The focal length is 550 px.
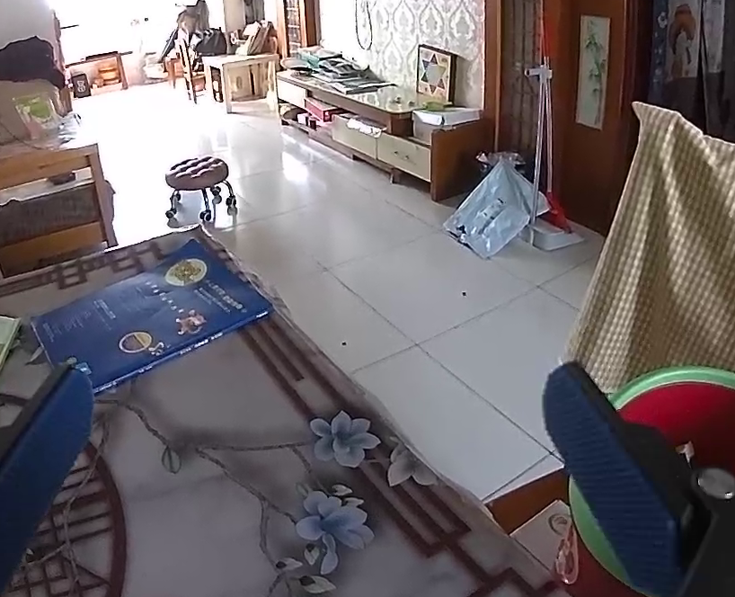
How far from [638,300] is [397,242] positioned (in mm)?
1741

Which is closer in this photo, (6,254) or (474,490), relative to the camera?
(474,490)

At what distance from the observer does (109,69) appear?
192.59 inches

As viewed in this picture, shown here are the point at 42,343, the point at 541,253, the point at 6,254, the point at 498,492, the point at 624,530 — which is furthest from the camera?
the point at 541,253

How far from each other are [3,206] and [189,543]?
6.496 ft

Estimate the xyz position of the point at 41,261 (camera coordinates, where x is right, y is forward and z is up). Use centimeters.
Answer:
(-130.3, 195.0, 11.2)

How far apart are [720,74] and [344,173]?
2313 mm

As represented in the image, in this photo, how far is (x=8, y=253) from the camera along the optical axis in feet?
5.991

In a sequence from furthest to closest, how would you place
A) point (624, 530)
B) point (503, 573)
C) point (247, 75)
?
point (247, 75) → point (503, 573) → point (624, 530)

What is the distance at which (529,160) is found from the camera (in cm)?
245.8

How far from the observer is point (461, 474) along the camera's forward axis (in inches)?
52.62

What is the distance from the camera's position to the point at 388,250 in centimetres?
233.8

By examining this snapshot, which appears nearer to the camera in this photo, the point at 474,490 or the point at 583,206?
the point at 474,490

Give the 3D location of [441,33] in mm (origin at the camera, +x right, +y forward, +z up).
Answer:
(432, 2777, 1435)

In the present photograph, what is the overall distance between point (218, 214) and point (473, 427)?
1764mm

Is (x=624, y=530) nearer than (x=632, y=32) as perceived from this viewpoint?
Yes

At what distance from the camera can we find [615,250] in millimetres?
688

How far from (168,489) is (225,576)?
10.0 cm

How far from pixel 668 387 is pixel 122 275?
671mm

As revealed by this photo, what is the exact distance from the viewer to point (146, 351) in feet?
1.832

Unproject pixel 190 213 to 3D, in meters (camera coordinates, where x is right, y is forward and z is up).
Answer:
(-0.880, 2.641, 0.413)

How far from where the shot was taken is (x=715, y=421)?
44.0 cm

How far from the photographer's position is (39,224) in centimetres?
187.7
